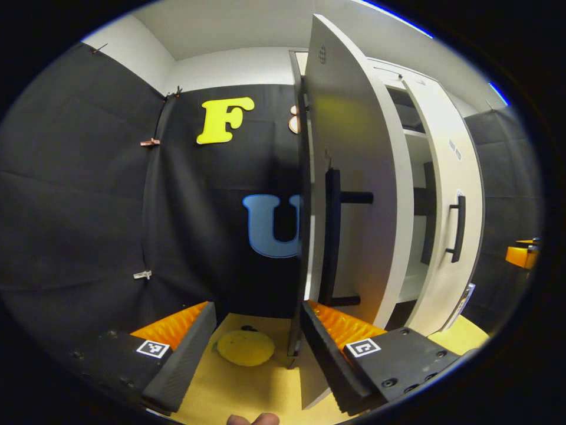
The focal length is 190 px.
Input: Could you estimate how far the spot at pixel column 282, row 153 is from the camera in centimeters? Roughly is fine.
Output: about 84 centimeters
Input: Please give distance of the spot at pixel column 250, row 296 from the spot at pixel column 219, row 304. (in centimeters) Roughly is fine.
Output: about 17 centimeters
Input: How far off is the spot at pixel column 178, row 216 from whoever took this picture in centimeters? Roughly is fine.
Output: about 78 centimeters
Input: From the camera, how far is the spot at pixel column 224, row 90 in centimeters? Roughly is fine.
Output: about 84 centimeters
